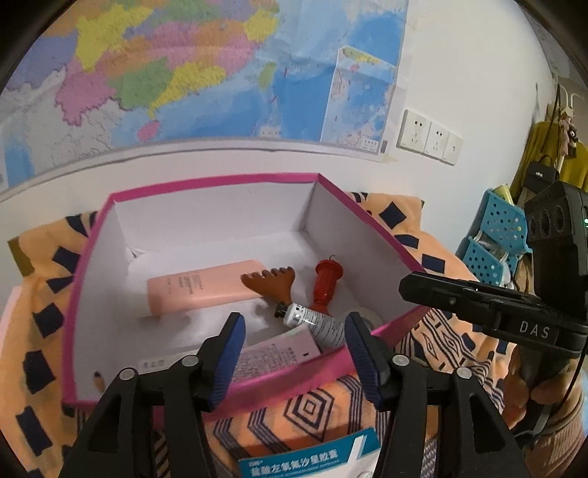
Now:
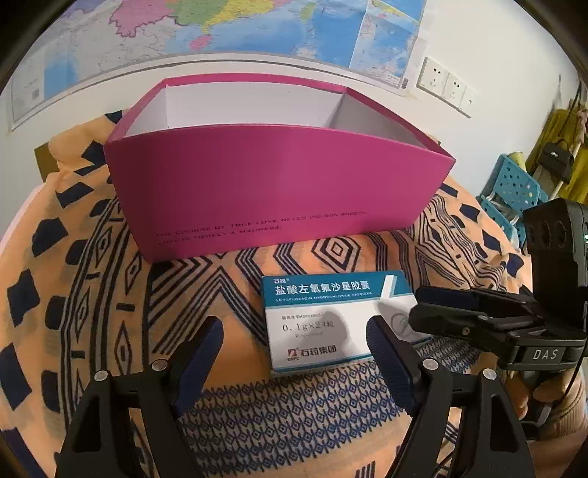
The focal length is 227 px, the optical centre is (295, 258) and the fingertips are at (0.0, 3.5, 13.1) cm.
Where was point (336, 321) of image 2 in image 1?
out of view
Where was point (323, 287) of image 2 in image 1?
[293, 464]
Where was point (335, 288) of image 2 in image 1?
[304, 463]
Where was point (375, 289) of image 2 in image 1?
[342, 455]
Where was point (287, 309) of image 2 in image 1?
out of view
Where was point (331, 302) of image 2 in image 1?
[300, 475]
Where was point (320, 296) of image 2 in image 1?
[290, 473]
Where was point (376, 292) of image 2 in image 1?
[344, 458]
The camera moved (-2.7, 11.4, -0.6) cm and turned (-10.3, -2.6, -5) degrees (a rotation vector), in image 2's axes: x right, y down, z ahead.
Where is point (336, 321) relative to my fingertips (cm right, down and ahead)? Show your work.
Match in image 1: out of view, so can't triangulate
Estimated depth ~ 13.8 cm
Right of the camera ~ 2.6 cm
Down from the camera ~ 4.0 cm
From the fingertips = (right, down, depth) - fingertips = (2.6, 4.0, 13.8) - (0.0, 3.5, 13.1) = (2.6, 0.5, 0.7) cm
Would the fingertips close on that exact spot? maybe
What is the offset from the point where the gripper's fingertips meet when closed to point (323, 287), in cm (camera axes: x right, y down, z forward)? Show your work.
Match in image 1: (293, 464)
Lens distortion: too large to triangulate
Estimated depth ~ 15.3 cm
Right of the camera = (x - centre x) * depth / focal length = (323 - 295) * 15.3 / 227 = 1.9 cm
Down from the camera = (y - centre y) * depth / focal length = (287 - 258) * 15.3 / 227 = 2.0 cm
From the fingertips = (right, down, depth) - fingertips = (1.9, 2.0, 15.3) - (0.0, 3.5, 13.1) = (1.9, -1.5, 2.2) cm
Would the fingertips close on that exact spot? no
